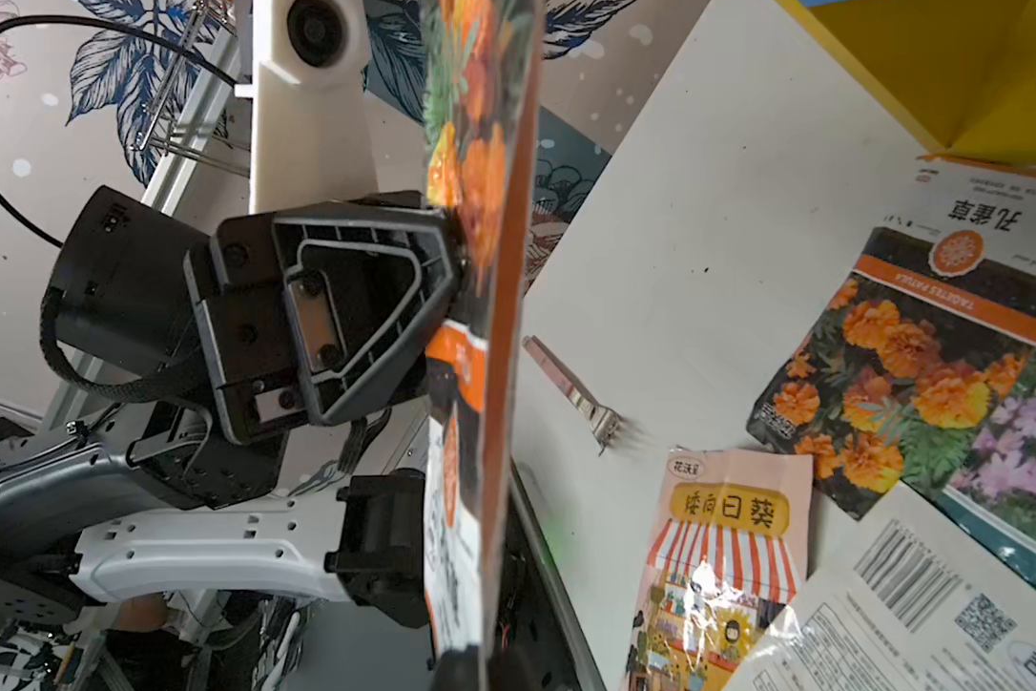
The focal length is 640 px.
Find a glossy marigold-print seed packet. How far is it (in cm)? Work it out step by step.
Position in the image: (894, 381)
Endpoints: (858, 258), (1020, 369)
Apparent size = √((1020 − 858)² + (369 − 258)²) = 196 px
Physical size ≈ 9.6 cm
Depth = focal length × physical size / apparent size = 640 × 9.6 / 196 = 31.3 cm
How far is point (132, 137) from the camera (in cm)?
62.8
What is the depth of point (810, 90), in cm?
45.9
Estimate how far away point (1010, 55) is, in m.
0.33
